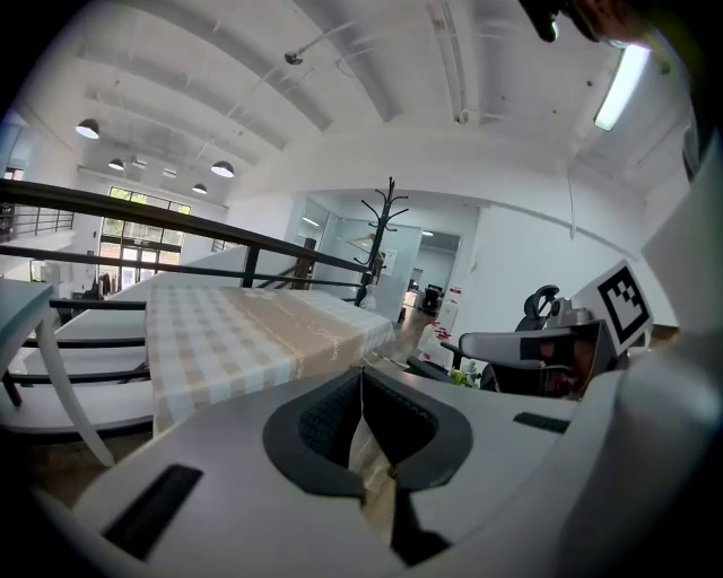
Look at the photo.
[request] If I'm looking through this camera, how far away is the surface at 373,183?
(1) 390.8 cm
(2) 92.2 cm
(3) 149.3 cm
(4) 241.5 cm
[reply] (4) 241.5 cm
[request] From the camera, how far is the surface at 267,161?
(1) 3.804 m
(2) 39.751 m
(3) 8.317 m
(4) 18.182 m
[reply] (1) 3.804 m
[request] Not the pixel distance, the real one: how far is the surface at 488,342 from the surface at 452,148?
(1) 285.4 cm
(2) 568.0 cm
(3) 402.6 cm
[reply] (1) 285.4 cm
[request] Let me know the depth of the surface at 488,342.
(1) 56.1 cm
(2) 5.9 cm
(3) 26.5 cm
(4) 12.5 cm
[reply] (4) 12.5 cm
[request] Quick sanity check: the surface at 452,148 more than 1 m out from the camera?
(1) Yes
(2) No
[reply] (1) Yes
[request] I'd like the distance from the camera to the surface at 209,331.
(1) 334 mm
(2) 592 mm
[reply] (1) 334 mm
